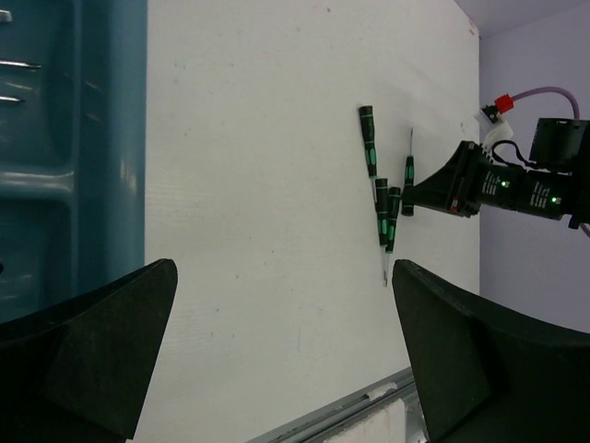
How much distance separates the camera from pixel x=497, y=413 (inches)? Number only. 3
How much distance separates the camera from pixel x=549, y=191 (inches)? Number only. 16
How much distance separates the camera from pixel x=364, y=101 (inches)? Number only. 19
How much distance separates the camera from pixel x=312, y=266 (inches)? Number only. 16
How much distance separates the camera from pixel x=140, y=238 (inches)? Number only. 7
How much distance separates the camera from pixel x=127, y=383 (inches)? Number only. 4
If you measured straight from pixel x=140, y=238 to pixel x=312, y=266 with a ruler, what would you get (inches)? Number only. 10
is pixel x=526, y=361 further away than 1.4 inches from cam Yep
